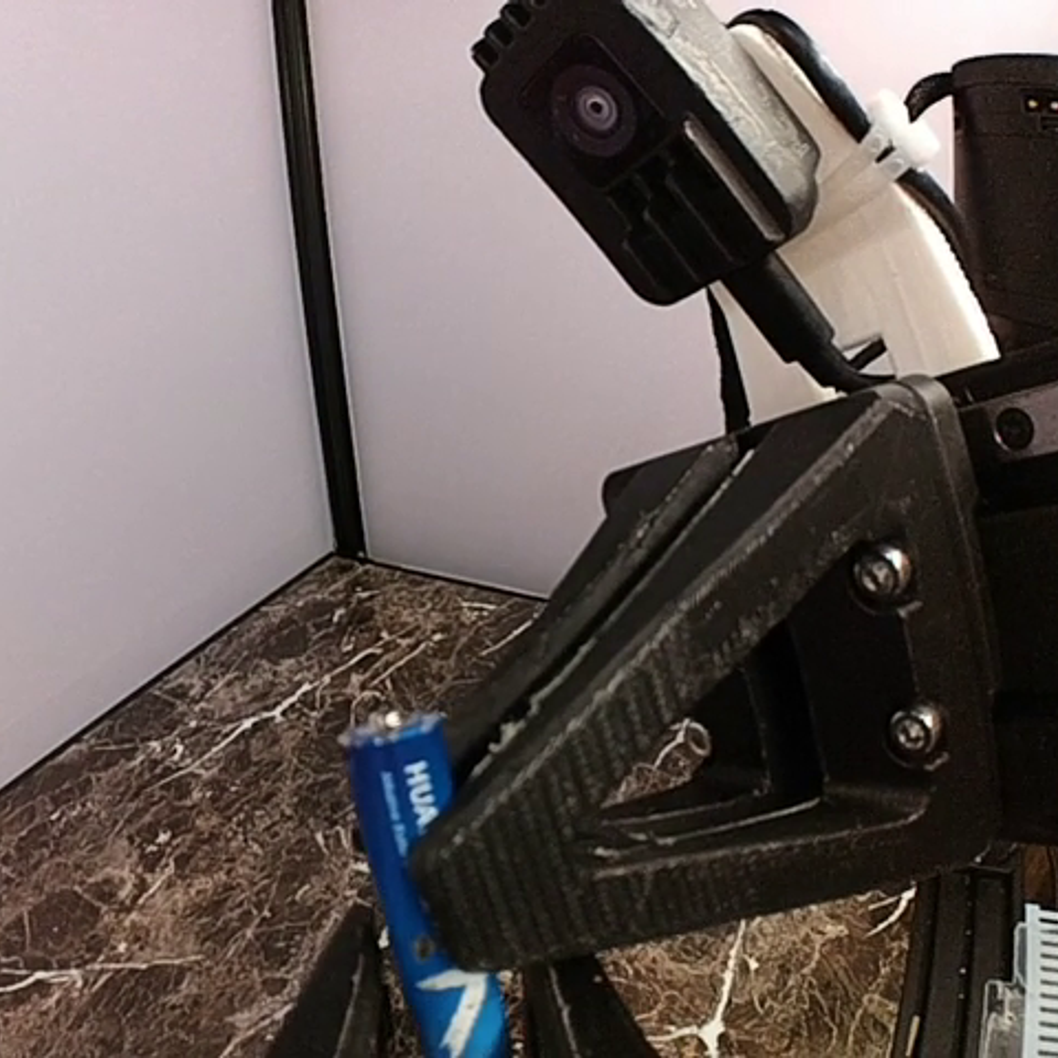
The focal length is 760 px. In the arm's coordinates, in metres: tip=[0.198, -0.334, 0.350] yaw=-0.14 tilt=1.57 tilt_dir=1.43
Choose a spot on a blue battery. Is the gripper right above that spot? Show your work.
Blue battery: pixel (400, 765)
Spot straight below the gripper: (455, 933)
Offset right in the image ≈ -0.003 m
Offset up in the image ≈ -0.006 m (measured in the arm's xy plane; from this camera angle, the point appears above the landing spot)
Image right, in the arm's axes = (cos(yaw), sin(yaw)) = (cos(-0.14), sin(-0.14)) = (0.990, -0.140)
Image up, in the arm's axes = (-sin(yaw), cos(yaw)) = (0.140, 0.990)
Move = offset right × image right + offset up × image up = -0.003 × (0.990, -0.140) + (-0.006) × (0.140, 0.990) = (-0.004, -0.006) m
Goal = tip + move = (0.198, -0.334) + (-0.004, -0.006) = (0.194, -0.340) m
Distance to move = √((-0.004)² + (-0.006)²) = 0.007 m
Lined up (within 0.02 m)? 0.007 < 0.02, so yes
